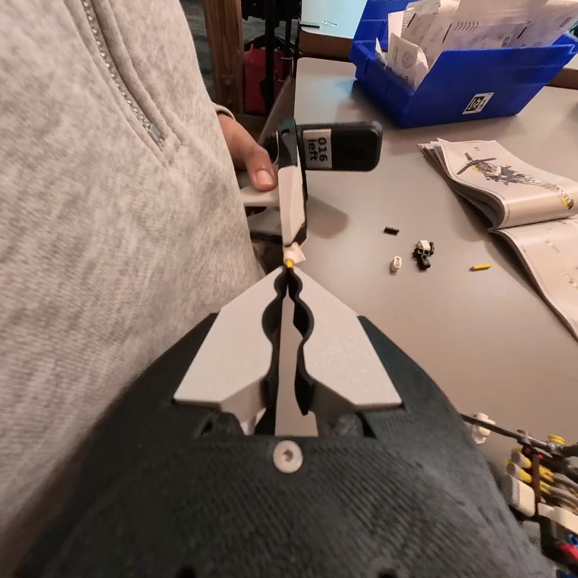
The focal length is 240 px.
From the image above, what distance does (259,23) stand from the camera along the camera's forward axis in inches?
89.20

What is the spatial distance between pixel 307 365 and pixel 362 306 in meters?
0.18

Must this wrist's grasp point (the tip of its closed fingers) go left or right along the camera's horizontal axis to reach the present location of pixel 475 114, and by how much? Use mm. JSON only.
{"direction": "right", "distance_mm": 330}

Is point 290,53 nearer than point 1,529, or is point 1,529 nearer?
point 1,529

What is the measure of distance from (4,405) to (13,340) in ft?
0.05

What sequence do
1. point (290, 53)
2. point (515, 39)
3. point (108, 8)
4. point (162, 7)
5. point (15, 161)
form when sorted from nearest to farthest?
1. point (15, 161)
2. point (108, 8)
3. point (162, 7)
4. point (515, 39)
5. point (290, 53)

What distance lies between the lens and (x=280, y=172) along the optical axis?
0.605ft

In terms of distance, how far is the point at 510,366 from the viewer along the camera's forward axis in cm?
22.1

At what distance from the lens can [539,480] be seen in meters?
0.15

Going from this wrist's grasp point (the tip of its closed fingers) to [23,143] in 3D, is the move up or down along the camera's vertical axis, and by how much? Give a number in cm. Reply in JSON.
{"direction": "up", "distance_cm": 2.3}

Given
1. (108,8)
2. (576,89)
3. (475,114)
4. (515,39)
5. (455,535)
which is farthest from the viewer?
(576,89)

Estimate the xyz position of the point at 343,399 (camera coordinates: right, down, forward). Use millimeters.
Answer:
(15, 30, 65)

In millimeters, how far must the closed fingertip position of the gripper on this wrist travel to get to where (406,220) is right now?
223

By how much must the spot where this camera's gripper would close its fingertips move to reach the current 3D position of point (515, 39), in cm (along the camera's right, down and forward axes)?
(33.7, -35.7, 20.8)

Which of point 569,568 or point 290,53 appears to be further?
point 290,53

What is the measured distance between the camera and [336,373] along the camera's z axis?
72 millimetres

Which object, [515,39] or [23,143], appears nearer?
[23,143]

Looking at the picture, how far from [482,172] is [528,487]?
373 mm

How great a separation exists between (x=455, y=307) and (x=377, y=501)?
0.26m

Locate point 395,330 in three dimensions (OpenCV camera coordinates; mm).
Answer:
(101, 40, 230)

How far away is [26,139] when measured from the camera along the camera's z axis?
6.4cm

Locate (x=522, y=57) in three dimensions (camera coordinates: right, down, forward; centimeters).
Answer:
(34.3, -34.0, 35.7)

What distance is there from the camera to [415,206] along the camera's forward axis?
1.044 feet

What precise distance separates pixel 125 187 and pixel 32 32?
0.04 m

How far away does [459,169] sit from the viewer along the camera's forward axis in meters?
0.35

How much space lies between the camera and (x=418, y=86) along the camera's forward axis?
0.37 m

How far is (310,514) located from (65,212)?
0.10 metres
